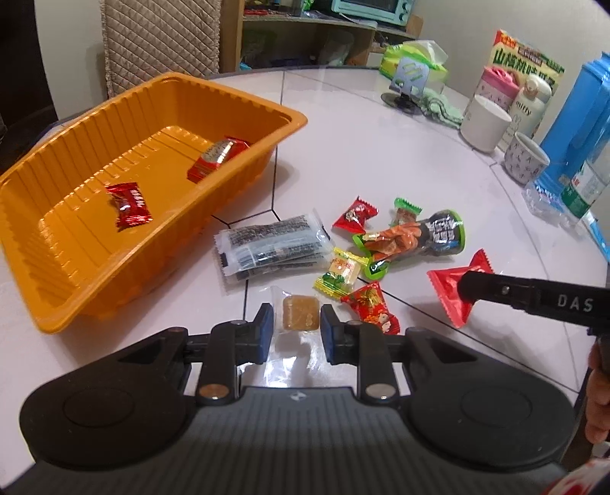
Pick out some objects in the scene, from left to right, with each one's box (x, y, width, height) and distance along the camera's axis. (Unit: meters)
1. orange plastic basket: [0, 73, 307, 260], 0.198 m
2. quilted chair: [100, 0, 121, 97], 0.686 m
3. red candy wrapper: [106, 182, 46, 49], 0.223 m
4. red candy wrapper: [187, 137, 62, 46], 0.255 m
5. clear plastic snack packet: [214, 212, 120, 64], 0.209 m
6. clear plastic snack packet: [271, 286, 49, 47], 0.148 m
7. red candy wrapper: [333, 196, 45, 38], 0.253 m
8. red candy wrapper: [341, 282, 59, 52], 0.201 m
9. green snack package: [390, 197, 32, 30], 0.268 m
10. red candy wrapper: [427, 249, 67, 79], 0.187 m
11. white cup: [460, 95, 51, 58], 0.387 m
12. white cup: [503, 132, 47, 53], 0.359 m

